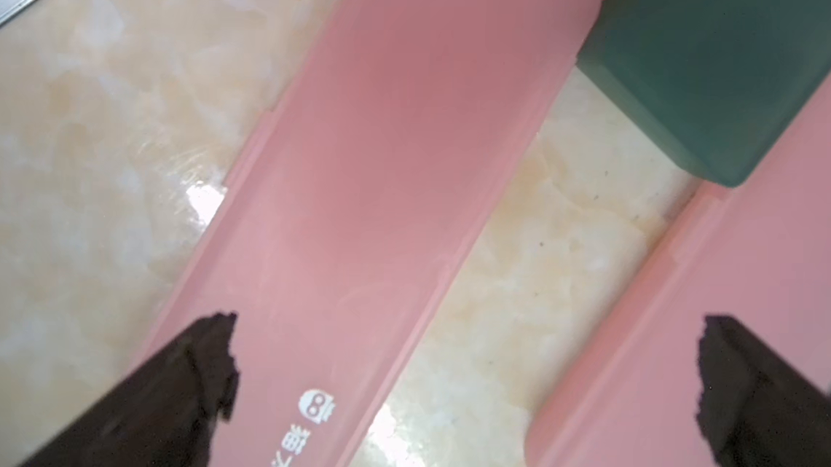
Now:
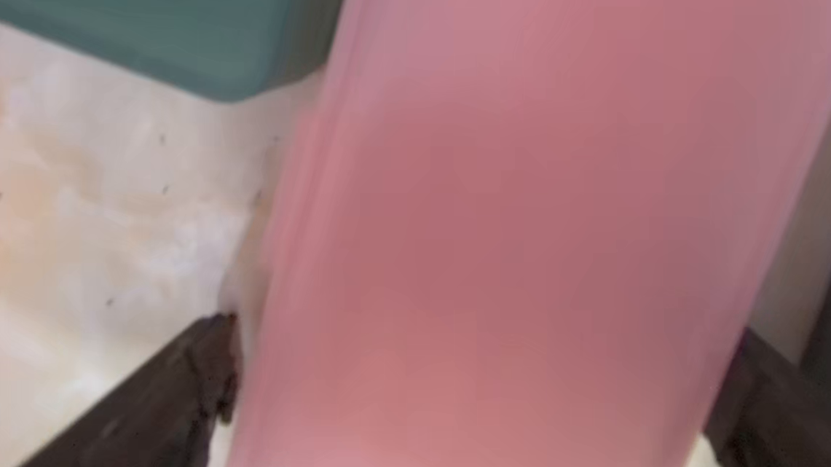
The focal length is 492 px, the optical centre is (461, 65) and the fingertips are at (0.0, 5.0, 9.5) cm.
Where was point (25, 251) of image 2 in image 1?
[512, 202]
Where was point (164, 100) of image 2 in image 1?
[615, 155]
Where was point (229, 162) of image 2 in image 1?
[631, 196]
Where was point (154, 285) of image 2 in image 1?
[567, 243]
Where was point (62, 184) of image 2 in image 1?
[548, 175]
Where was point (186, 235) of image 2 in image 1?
[594, 224]
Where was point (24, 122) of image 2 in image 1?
[545, 138]
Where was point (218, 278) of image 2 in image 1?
[600, 251]
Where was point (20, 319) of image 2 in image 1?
[490, 237]
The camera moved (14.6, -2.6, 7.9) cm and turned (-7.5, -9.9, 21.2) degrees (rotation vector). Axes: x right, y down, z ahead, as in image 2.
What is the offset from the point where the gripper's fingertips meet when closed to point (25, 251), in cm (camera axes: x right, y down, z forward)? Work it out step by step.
Match in image 1: (512, 202)
Lens distortion: small
Corrected for the turn = (512, 202) rotated by (7.5, 9.9, -21.2) degrees = (632, 96)
Disparity in x = 632 - 25 = 607 px
Pixels from centre = 632 - 461 = 171 px
Depth = (focal length · move right - pixels from centre · move ahead) / disparity = (492 · 14.6 - 171 · 7.9) / 607 = (7183.2 - 1350.9) / 607 = 5832.3 / 607 = 9.6 cm
Right of the camera ≈ -8.6 cm
Down from the camera ≈ 3.4 cm
Offset = (right, down, depth) - fingertips = (-8.6, 3.4, 9.6) - (0.0, 5.0, 9.5) = (-8.6, -1.6, 0.1) cm
Is that point where the fingertips would close? no
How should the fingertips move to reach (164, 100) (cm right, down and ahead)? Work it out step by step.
Match in image 1: (615, 155)
Lens distortion: small
Corrected for the turn = (615, 155) rotated by (7.5, 9.9, -21.2) degrees = (724, 13)
Disparity in x = 724 - 164 = 560 px
Pixels from centre = 724 - 461 = 263 px
Depth = (focal length · move right - pixels from centre · move ahead) / disparity = (492 · 14.6 - 263 · 7.9) / 560 = (7183.2 - 2077.7) / 560 = 5105.5 / 560 = 9.1 cm
Right of the camera = (x - centre x) · depth / focal length = (164 - 461) · 9.1 / 492 = -5.5 cm
Down from the camera = (y - centre y) · depth / focal length = (100 - 65) · 9.1 / 492 = 0.6 cm
Offset = (right, down, depth) - fingertips = (-5.5, 0.6, 9.1) - (0.0, 5.0, 9.5) = (-5.5, -4.4, -0.4) cm
Is that point where the fingertips would close? no
